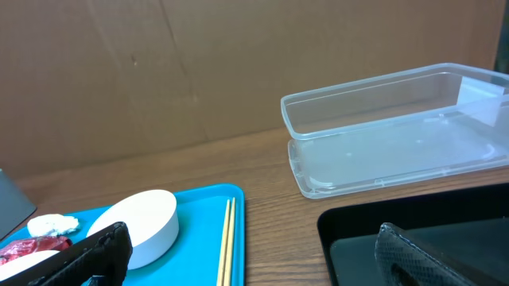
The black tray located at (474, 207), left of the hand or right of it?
right
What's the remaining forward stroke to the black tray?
156 millimeters
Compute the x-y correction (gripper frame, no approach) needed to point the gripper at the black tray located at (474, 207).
right 244 millimeters and down 112 millimeters
